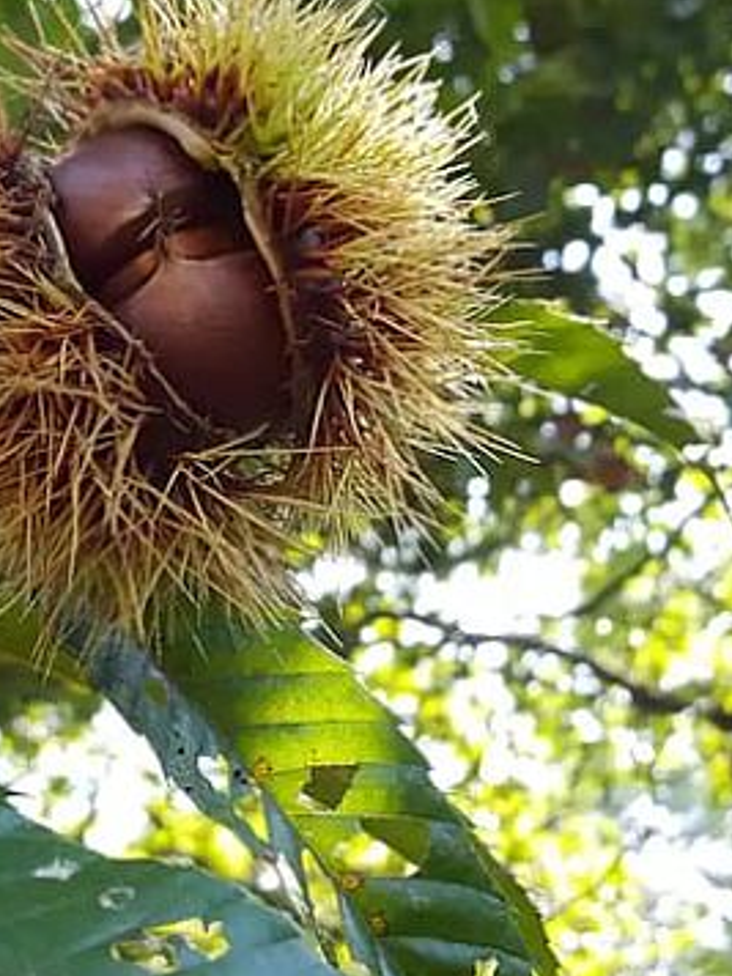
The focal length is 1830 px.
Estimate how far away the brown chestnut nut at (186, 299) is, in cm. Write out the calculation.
Edge pixels: (111, 127), (238, 434)
True size ≈ 3.5 cm
Apparent size = √((238 − 111)² + (434 − 127)²) = 332 px
Depth = focal length × true size / apparent size = 1830 × 3.5 / 332 = 19.3 cm
